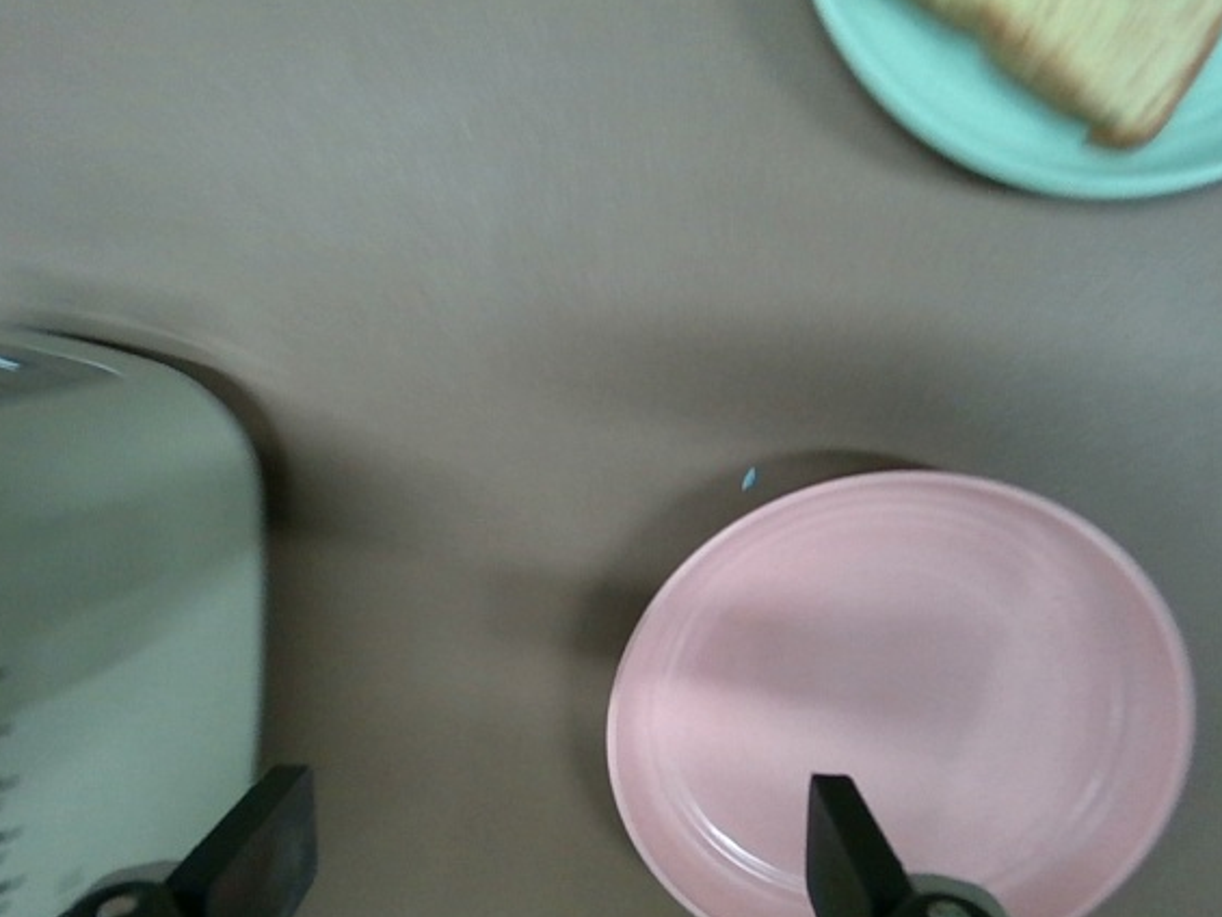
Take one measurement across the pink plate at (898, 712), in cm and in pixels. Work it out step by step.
Real size ≈ 21.0 cm
Edge pixels: (607, 749), (1193, 679)
Size in the image = √((1193 − 607)² + (749 − 679)²) = 590 px
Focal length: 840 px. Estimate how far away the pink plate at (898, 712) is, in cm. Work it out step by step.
Distance = focal length × real size ÷ size in the image = 840 × 21.0 ÷ 590 = 29.9 cm
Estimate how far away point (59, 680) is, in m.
0.192
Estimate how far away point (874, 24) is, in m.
0.242
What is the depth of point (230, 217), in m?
0.282
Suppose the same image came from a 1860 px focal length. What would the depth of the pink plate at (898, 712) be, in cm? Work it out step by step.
Distance = focal length × real size ÷ size in the image = 1860 × 21.0 ÷ 590 = 66.2 cm
